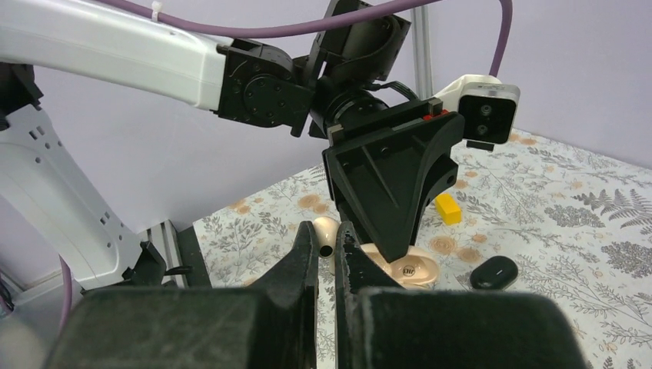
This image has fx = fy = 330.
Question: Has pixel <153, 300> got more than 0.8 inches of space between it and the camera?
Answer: yes

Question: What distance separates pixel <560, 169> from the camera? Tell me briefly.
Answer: Along the camera's viewing axis, pixel <560, 169> is 0.593 meters out.

